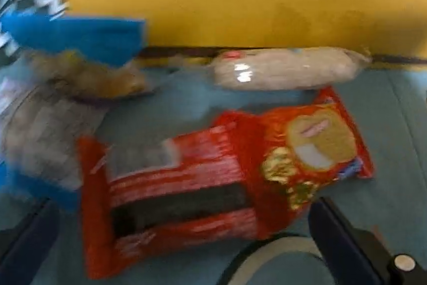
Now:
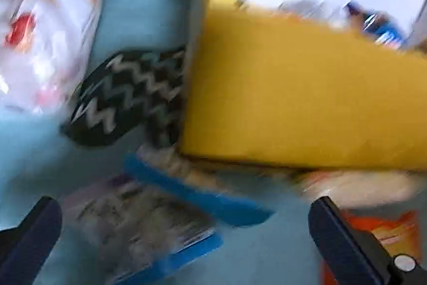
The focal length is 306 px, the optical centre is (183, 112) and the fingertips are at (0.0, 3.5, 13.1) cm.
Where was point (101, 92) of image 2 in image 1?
[6, 17]
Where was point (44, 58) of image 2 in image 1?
out of view
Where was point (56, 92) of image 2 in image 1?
out of view
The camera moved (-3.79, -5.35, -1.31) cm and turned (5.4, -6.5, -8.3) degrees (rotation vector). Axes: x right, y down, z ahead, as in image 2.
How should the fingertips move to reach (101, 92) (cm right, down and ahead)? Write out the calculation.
Same point in image 1: (6, 17)
Lens distortion: too large to triangulate
Depth ≈ 22.8 cm
Right of the camera = (x - centre x) × depth / focal length = (101 - 183) × 22.8 / 306 = -6.1 cm
Down from the camera = (y - centre y) × depth / focal length = (92 - 112) × 22.8 / 306 = -1.5 cm
From the fingertips = (right, down, depth) - fingertips = (-6.1, -1.5, 22.8) - (0.0, 3.5, 13.1) = (-6.1, -5.0, 9.7) cm
Between the fingers? no
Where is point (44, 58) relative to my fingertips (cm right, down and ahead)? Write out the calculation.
Same point in image 1: out of view, so can't triangulate
Depth ≈ 21.0 cm
Right of the camera ≈ -10.4 cm
Down from the camera ≈ -4.0 cm
From the fingertips = (right, down, depth) - fingertips = (-10.4, -4.0, 21.0) - (0.0, 3.5, 13.1) = (-10.4, -7.5, 7.9) cm
Between the fingers? no
